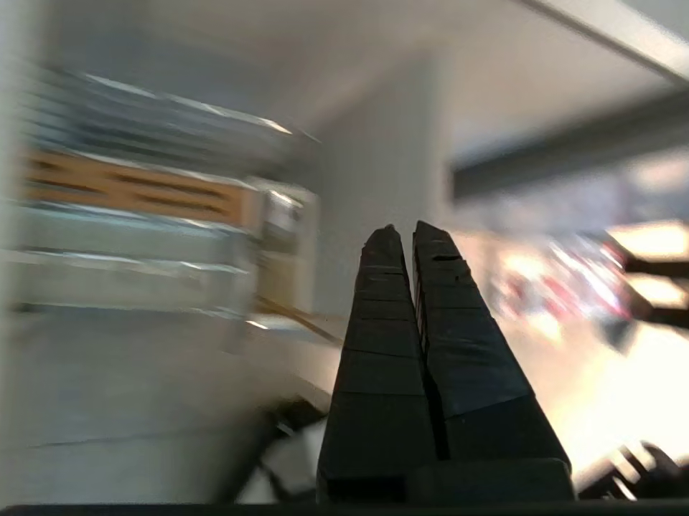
Prompt: Is the point at (109, 125) more distant from the camera than 2000 mm?
[a] No
[b] Yes
Response: a

Prompt: Is the point at (296, 461) more distant from the camera than 400 mm?
[a] Yes
[b] No
Response: a

Prompt: Is the point at (255, 448) more distant from the camera than 500 mm?
[a] No
[b] Yes
Response: b

Prompt: Is the point at (179, 496) more distant from the camera than 500 mm?
[a] No
[b] Yes
Response: b

Prompt: Estimate how far the point at (109, 125) lies from the point at (179, 496) in the physical scene.
[a] 1179 mm
[b] 510 mm
[c] 775 mm
[d] 335 mm
Response: c

